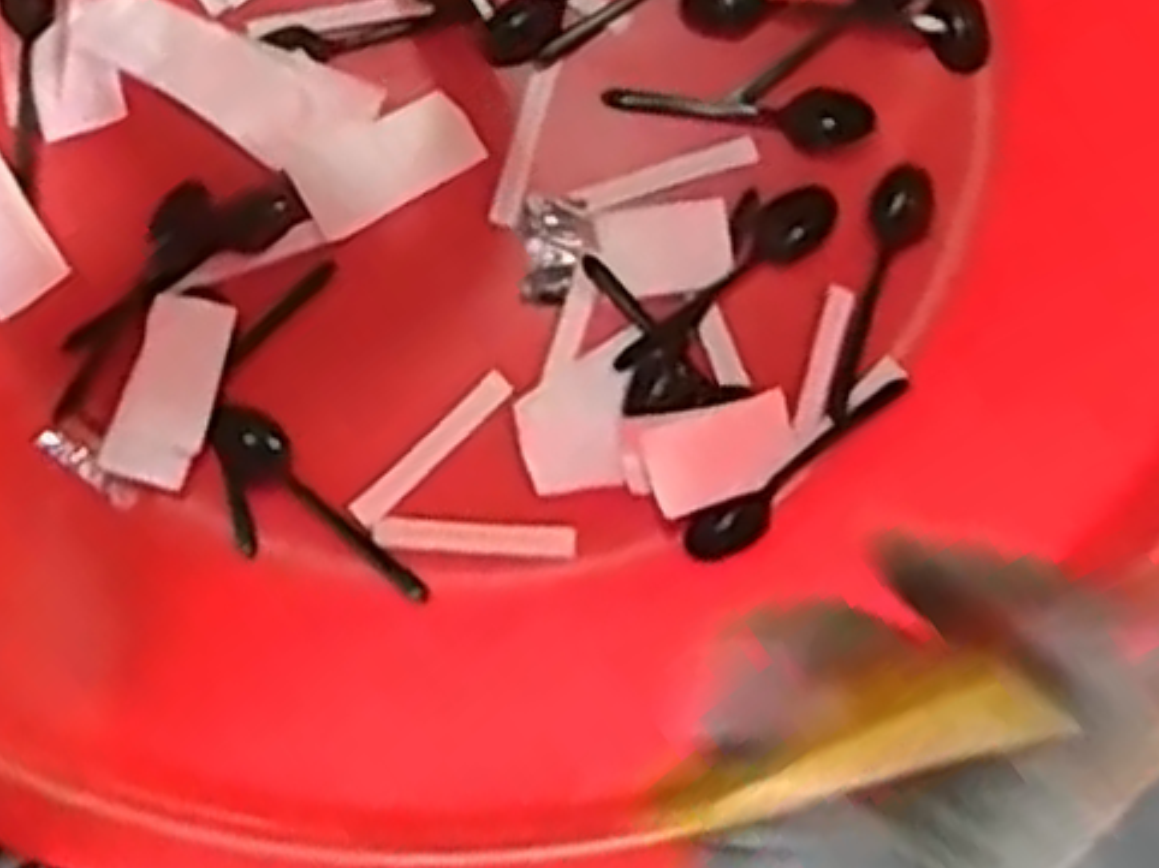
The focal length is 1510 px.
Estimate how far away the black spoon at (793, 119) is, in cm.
71.1
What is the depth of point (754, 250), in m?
0.683
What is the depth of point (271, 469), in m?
0.680
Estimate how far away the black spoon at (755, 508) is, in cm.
67.0
